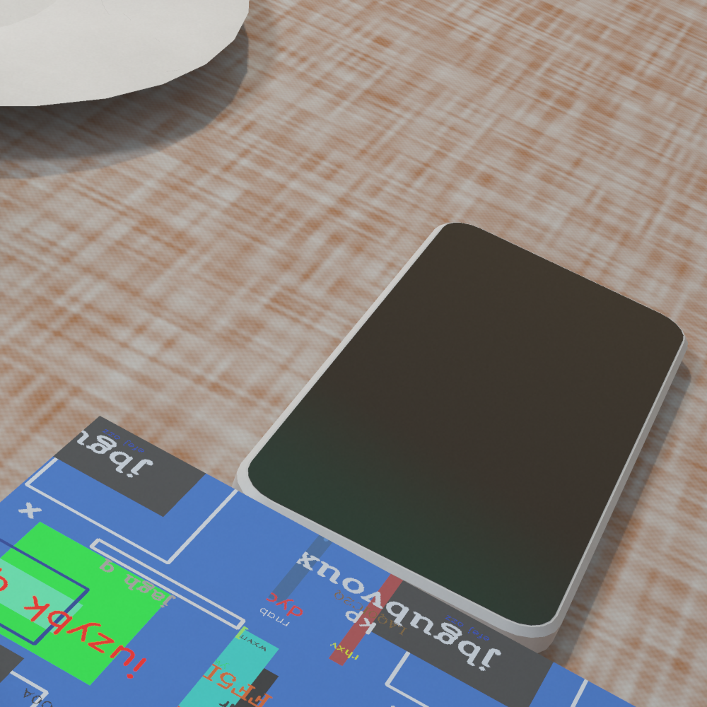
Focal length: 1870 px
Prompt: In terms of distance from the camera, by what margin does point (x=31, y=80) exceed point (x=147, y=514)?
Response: About 16.2 cm further away.

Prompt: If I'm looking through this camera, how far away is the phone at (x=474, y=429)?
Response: Around 43.6 cm.

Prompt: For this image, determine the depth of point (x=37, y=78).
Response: It's roughly 50.0 cm from the lens.

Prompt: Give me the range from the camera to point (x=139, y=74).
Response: Its depth is about 51.7 cm.

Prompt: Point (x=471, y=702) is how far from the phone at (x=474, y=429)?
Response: It's about 12.2 cm.

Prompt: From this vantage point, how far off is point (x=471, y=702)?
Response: Approximately 32.2 cm.

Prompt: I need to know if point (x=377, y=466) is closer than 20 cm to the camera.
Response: no

